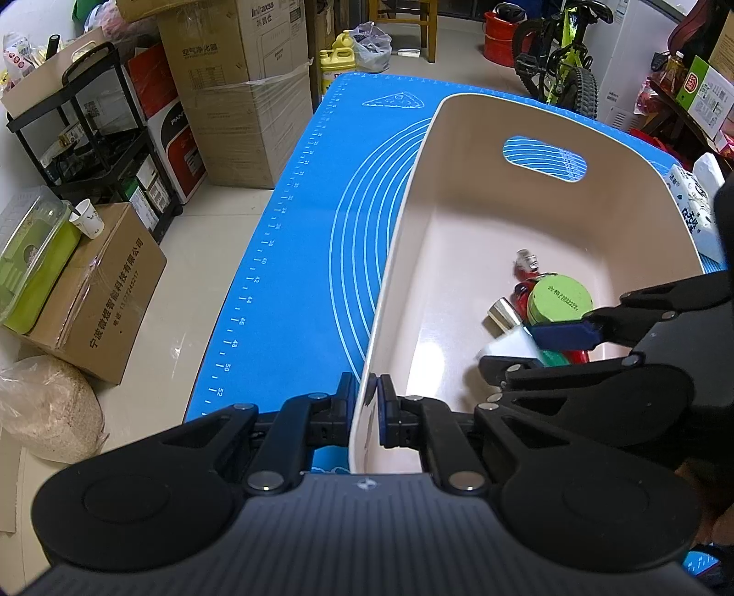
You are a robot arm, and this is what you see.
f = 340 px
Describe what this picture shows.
A black gripper grasps the rim of a cream plastic bin holding a few small items on a blue mat, while another black gripper reaches in from the right, in a cluttered room with boxes and a bicycle.

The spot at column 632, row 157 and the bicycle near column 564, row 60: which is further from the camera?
the bicycle near column 564, row 60

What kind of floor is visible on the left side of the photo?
Light beige tiles

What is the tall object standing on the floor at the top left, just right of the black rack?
It is a large brown cardboard box.

